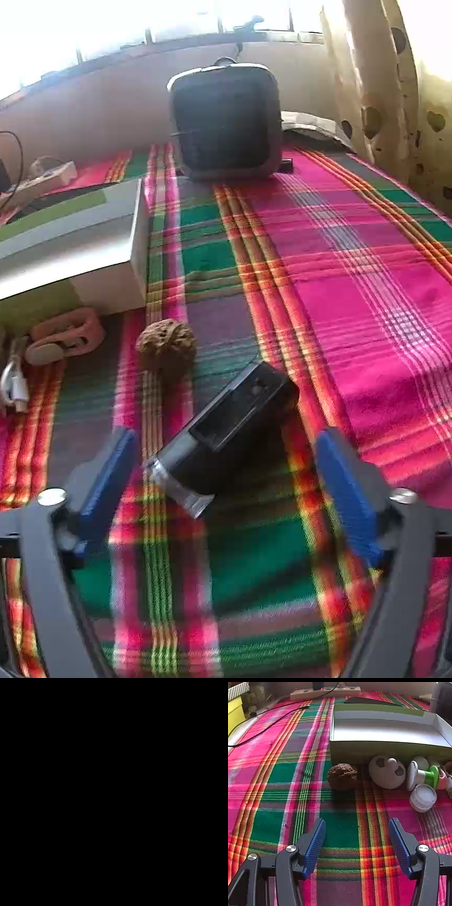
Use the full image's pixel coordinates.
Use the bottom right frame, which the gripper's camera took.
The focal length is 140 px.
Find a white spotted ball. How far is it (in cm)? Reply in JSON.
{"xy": [387, 772], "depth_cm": 15.0}
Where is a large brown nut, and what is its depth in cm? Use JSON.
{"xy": [342, 775], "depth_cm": 13.5}
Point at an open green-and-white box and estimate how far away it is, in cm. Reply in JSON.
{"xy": [379, 749], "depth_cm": 16.3}
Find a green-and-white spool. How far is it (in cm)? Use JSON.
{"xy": [423, 774], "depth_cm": 14.1}
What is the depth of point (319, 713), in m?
0.293
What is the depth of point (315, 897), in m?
0.081
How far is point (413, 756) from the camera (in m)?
0.174
